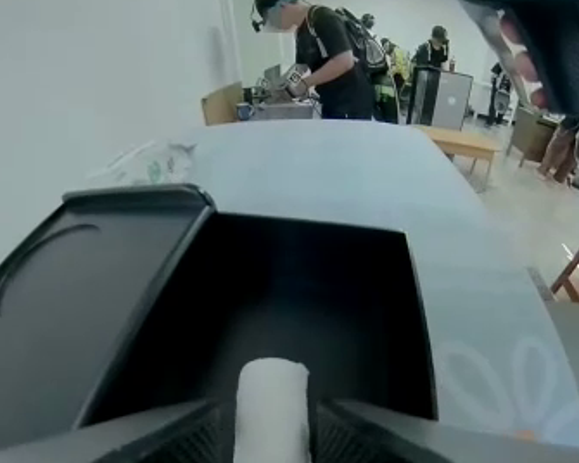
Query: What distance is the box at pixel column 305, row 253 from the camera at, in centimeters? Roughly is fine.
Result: 16 centimeters
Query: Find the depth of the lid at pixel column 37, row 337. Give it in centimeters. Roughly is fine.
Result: 9 centimeters
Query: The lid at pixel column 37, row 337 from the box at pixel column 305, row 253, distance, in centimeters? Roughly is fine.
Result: 16 centimeters
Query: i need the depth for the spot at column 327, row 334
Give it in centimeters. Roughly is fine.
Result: 15 centimeters
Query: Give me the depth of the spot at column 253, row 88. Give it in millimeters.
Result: 1655 millimeters
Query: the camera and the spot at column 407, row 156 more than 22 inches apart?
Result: no
